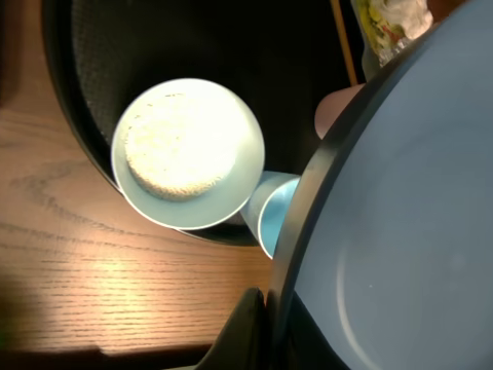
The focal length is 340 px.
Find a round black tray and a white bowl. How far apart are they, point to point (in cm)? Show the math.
Round black tray: pixel (125, 45), depth ≈ 26.7 cm
White bowl: pixel (196, 214), depth ≈ 29.2 cm
Gap in the image plane ≈ 14.7 cm
Depth gap = 29.2 - 26.7 = 2.5 cm
Distance = sqrt(gap in the image plane^2 + depth gap^2) = sqrt(14.7^2 + 2.5^2) = 14.9 cm
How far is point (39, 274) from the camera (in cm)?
28.2
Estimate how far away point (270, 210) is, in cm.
26.7
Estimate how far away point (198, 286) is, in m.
0.346
